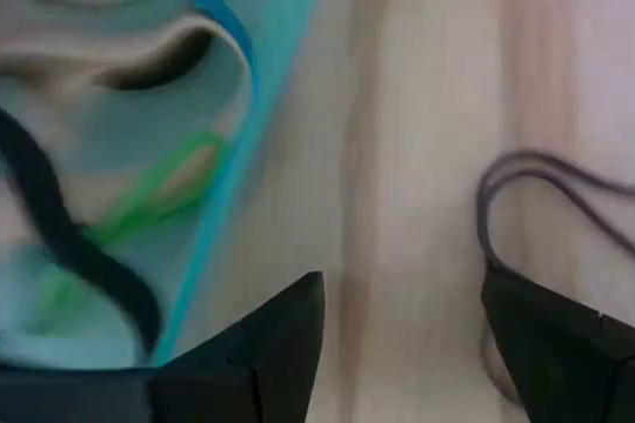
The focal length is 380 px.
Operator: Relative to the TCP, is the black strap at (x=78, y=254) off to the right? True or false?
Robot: False
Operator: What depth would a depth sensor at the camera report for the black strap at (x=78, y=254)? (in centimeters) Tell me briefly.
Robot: It's roughly 11.8 centimetres from the lens.
